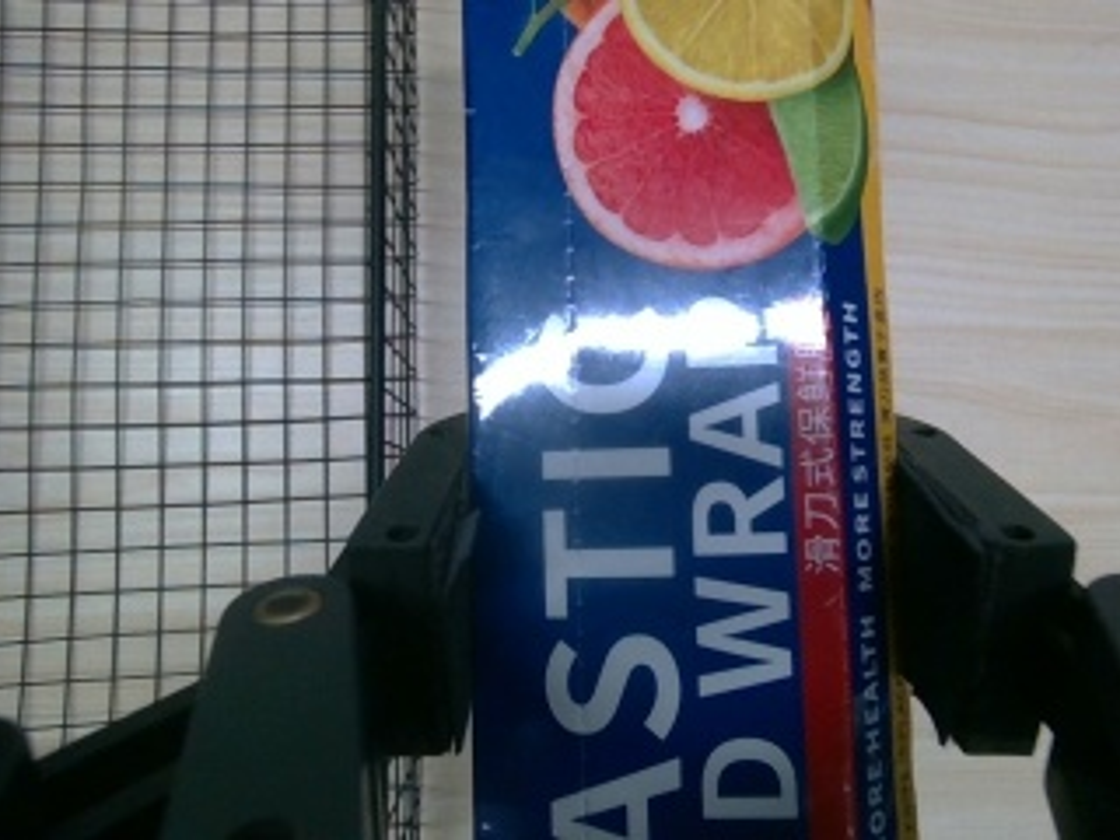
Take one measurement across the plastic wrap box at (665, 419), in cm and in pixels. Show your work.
True span ≈ 4.1 cm
Edges: (472, 422), (874, 417)
Apparent span = √((874 − 472)² + (422 − 417)²) = 402 px
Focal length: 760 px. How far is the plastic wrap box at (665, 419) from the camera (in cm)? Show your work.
Distance = focal length × true span / apparent span = 760 × 4.1 / 402 = 7.8 cm
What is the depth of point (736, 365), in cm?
7.7
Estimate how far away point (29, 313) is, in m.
0.24
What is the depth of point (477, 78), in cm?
8.1
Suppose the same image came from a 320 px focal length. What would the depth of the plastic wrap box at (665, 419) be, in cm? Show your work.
Distance = focal length × true span / apparent span = 320 × 4.1 / 402 = 3.3 cm
